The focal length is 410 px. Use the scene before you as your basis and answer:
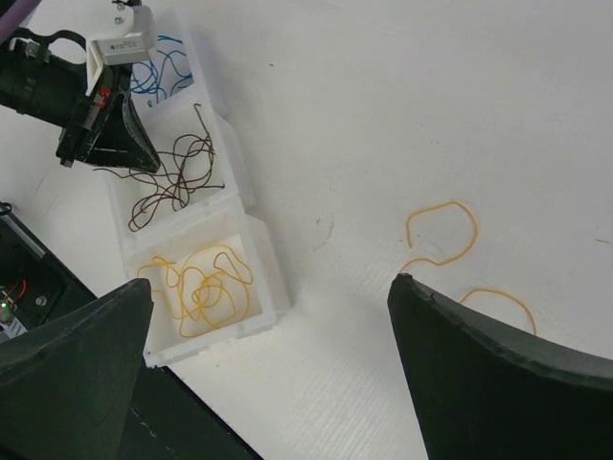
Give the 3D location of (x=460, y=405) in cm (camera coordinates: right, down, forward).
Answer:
(3.5, 4.0, 9.6)

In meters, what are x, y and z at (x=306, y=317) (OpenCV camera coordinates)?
(-0.002, 0.089, 0.423)

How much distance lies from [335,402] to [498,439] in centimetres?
34.6

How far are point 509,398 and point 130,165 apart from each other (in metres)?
0.420

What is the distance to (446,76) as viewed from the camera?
41.9cm

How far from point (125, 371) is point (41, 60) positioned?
31.8 cm

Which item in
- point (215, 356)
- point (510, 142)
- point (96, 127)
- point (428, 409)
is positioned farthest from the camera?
point (215, 356)

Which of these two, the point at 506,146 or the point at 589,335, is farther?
the point at 506,146

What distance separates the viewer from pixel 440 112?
41.5 centimetres

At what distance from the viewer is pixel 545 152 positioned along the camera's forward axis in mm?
383

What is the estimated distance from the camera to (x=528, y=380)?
71 millimetres

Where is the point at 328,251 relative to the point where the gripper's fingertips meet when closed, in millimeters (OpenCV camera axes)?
(35, 4, 278)

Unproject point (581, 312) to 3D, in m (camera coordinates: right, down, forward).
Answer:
(0.226, 0.068, 0.357)

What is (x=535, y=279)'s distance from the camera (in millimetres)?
371

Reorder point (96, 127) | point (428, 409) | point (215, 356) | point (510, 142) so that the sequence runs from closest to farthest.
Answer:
point (428, 409) < point (96, 127) < point (510, 142) < point (215, 356)

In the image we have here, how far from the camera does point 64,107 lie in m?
0.334

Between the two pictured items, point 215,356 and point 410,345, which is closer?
point 410,345

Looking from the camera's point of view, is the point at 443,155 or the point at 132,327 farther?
the point at 443,155

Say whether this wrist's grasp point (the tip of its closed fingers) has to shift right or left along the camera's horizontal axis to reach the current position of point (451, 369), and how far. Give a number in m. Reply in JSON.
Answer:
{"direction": "right", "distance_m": 0.050}

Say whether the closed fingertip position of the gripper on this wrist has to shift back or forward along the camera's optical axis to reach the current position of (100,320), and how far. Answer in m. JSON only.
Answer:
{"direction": "back", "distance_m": 0.050}

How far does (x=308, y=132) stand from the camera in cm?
45.3

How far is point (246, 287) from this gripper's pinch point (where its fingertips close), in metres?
0.302

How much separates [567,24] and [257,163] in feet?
1.062

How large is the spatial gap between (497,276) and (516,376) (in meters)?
0.332

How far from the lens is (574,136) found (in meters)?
0.379

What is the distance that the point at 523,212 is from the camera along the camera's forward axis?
38.1 centimetres

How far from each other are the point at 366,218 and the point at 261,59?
0.231 metres
